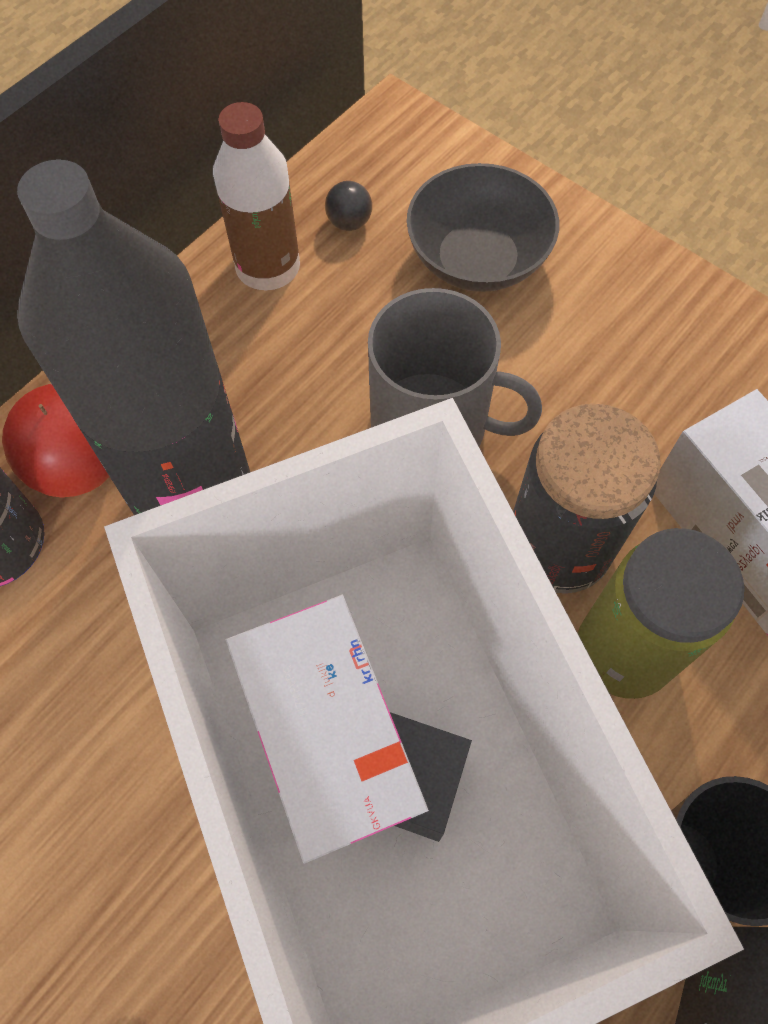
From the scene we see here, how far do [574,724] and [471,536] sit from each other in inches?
4.86

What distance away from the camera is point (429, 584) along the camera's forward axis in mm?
635

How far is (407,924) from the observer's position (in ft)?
1.790

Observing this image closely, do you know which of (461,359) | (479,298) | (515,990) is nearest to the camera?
(515,990)

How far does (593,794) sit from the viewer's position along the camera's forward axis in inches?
19.07

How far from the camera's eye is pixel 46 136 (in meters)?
0.634

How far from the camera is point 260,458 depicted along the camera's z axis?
2.231 ft

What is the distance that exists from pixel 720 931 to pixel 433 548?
31.8cm

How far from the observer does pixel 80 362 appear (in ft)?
1.419

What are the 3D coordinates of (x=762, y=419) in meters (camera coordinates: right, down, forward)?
(0.248, -0.061, 0.593)

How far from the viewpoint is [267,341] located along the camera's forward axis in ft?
2.373

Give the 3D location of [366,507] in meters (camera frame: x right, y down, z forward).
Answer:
(-0.011, -0.003, 0.558)

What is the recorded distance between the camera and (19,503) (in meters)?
0.608

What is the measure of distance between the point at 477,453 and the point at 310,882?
0.284 meters

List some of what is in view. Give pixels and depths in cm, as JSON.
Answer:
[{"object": "mug", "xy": [441, 362], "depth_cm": 68.8}]

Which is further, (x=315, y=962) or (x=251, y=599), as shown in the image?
(x=251, y=599)

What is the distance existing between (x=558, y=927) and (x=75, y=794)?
12.32 inches

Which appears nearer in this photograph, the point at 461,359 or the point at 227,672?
the point at 227,672
